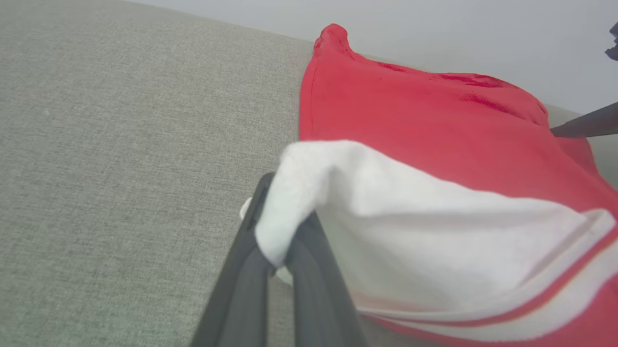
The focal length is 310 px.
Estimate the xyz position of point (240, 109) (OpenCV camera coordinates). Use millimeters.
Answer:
(-57, -53, 249)

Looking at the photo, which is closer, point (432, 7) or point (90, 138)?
point (90, 138)

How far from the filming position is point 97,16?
1.023 ft

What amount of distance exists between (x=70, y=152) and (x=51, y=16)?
221mm

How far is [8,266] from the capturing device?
137 millimetres

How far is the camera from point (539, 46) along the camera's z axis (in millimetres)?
605

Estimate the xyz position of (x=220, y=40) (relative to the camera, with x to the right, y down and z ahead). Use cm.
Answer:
(-10.1, -15.1, 33.7)

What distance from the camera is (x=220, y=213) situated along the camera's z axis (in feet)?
0.60

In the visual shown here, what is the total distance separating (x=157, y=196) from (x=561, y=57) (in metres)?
0.79

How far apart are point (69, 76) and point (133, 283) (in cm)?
18.4

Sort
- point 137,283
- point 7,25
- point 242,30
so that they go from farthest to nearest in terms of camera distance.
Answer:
point 242,30, point 7,25, point 137,283

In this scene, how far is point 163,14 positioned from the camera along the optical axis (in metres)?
0.36

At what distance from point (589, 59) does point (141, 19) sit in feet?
2.69

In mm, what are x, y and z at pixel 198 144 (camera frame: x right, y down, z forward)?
(-78, -21, 212)

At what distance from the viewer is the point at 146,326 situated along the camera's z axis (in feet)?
0.46

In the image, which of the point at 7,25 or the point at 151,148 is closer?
the point at 151,148

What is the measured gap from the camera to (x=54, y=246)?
148 mm

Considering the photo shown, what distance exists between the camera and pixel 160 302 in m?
0.15

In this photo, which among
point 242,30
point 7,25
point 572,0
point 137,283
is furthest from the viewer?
point 572,0

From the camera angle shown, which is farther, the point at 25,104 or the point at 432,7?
the point at 432,7

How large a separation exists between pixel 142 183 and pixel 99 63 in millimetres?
145

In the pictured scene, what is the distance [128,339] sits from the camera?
0.14 metres

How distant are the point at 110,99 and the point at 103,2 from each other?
8.55 inches
